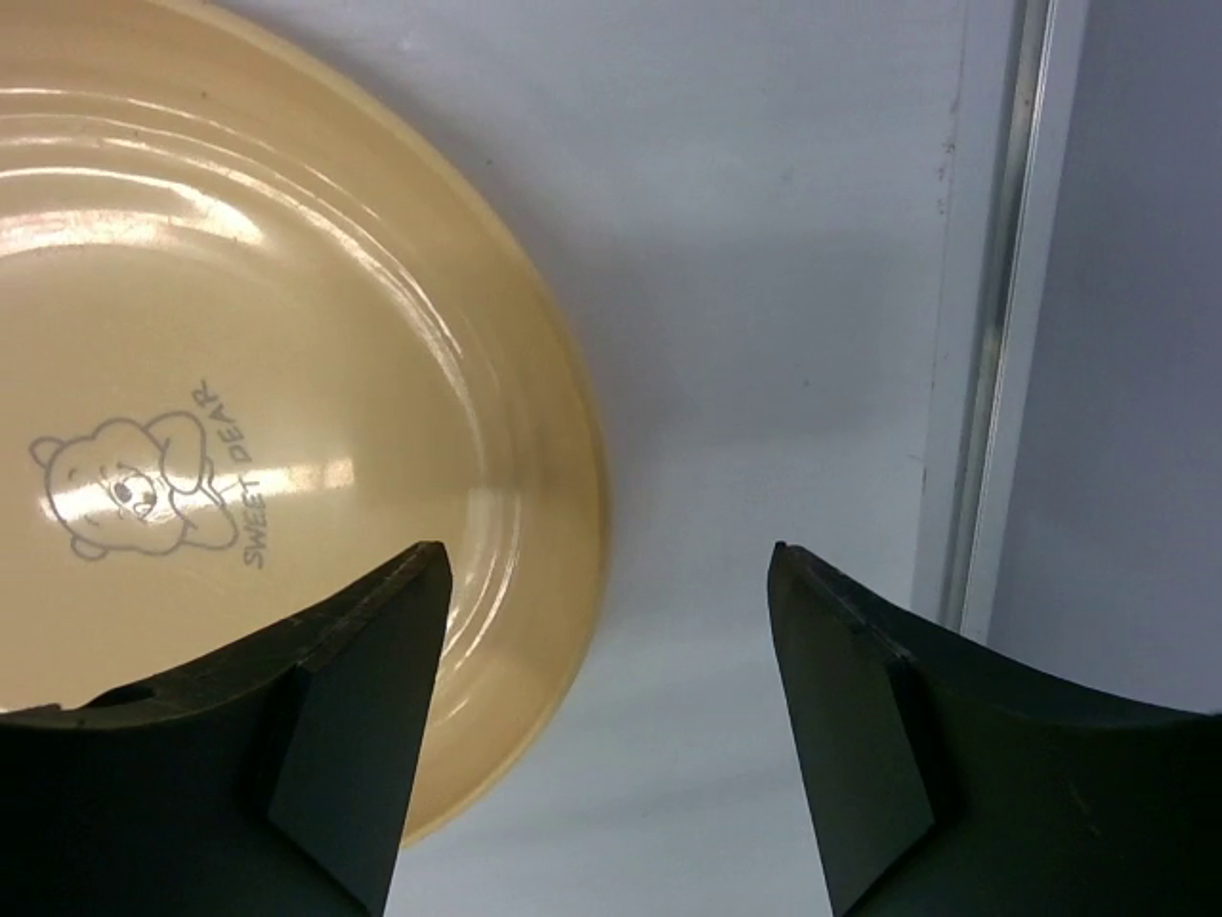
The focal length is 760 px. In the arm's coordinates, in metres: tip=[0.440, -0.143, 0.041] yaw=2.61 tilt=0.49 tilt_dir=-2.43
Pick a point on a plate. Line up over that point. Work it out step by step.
Plate: pixel (231, 342)
Spot straight below the gripper: (584, 498)
Offset right in the image ≈ -0.072 m
Offset up in the image ≈ 0.039 m
Image right, in the arm's axes = (cos(yaw), sin(yaw)) = (cos(2.61), sin(2.61)) = (-0.862, 0.507)
Image up, in the arm's axes = (-sin(yaw), cos(yaw)) = (-0.507, -0.862)
Move = offset right × image right + offset up × image up = -0.072 × (-0.862, 0.507) + 0.039 × (-0.507, -0.862) = (0.042, -0.070) m
Goal = tip + move = (0.440, -0.143) + (0.042, -0.070) = (0.482, -0.213) m
Length of the move = √(0.042² + (-0.070)²) = 0.082 m
Lined up before the move (within 0.02 m)? 0.082 ≥ 0.02, so no
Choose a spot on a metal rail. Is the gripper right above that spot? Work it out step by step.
Metal rail: pixel (993, 381)
Spot straight below the gripper: (584, 498)
Offset right in the image ≈ 0.107 m
Offset up in the image ≈ 0.020 m
Image right, in the arm's axes = (cos(yaw), sin(yaw)) = (cos(2.61), sin(2.61)) = (-0.862, 0.507)
Image up, in the arm's axes = (-sin(yaw), cos(yaw)) = (-0.507, -0.862)
Move = offset right × image right + offset up × image up = 0.107 × (-0.862, 0.507) + 0.020 × (-0.507, -0.862) = (-0.102, 0.037) m
Goal = tip + move = (0.440, -0.143) + (-0.102, 0.037) = (0.338, -0.106) m
Length of the move = √((-0.102)² + 0.037²) = 0.109 m
Lined up (within 0.02 m)? 0.109 ≥ 0.02, so no
